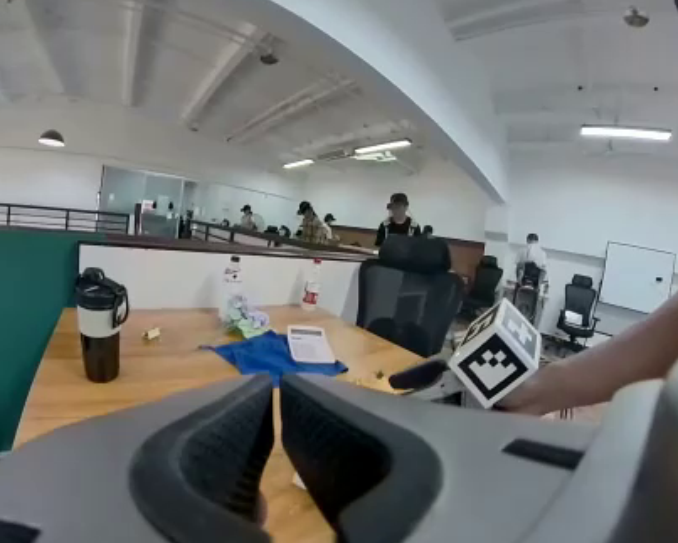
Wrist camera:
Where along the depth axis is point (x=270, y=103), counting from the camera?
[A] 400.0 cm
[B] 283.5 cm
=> A
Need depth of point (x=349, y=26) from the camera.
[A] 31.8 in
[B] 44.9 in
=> B
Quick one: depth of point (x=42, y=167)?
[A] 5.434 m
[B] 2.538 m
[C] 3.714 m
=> B
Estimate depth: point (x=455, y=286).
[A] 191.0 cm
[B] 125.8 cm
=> B
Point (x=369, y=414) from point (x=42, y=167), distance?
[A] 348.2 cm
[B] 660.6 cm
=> B
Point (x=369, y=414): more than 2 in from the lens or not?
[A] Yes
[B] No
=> A
